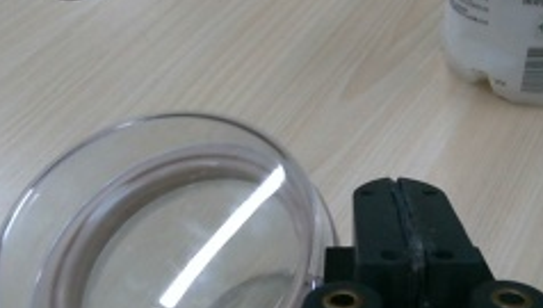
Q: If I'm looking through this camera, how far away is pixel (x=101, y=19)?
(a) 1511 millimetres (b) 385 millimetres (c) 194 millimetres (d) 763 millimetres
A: (b) 385 millimetres
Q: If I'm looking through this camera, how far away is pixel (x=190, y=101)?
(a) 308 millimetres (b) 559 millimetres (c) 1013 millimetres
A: (a) 308 millimetres
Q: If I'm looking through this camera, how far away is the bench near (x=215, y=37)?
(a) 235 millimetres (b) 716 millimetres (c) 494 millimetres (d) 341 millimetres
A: (d) 341 millimetres
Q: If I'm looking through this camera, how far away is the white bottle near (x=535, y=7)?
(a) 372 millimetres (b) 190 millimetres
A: (b) 190 millimetres
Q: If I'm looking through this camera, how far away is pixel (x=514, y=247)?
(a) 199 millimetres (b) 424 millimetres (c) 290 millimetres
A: (a) 199 millimetres
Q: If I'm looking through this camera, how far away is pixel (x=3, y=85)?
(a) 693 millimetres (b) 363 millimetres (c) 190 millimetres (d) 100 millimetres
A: (b) 363 millimetres
